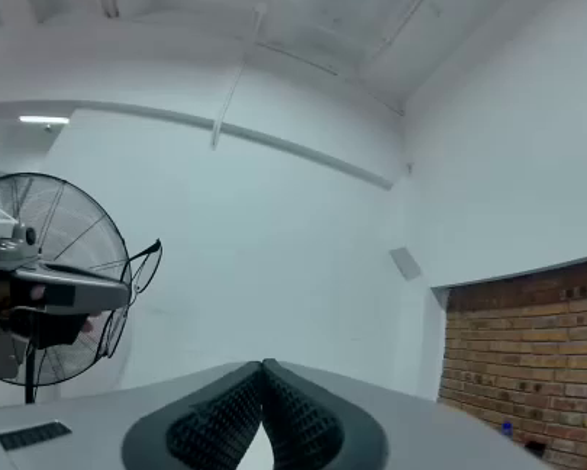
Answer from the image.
Measured from the camera, pixel [457, 264] is 3.8 feet away.
The segment joining pixel [431, 248] and pixel [457, 264] has a length of 0.7 feet.
Measured in 3D, the distance from pixel [390, 167] to pixel [229, 190] is 4.1 feet.
Comparing pixel [281, 253] with pixel [390, 167], the object at greater depth is pixel [390, 167].
Judging by eye, pixel [431, 248] is 4.5 feet from the camera.
The segment joining pixel [281, 253] and pixel [184, 327] has a length of 2.2 feet.
The estimated depth of pixel [184, 327] from the camera is 3.1 feet.
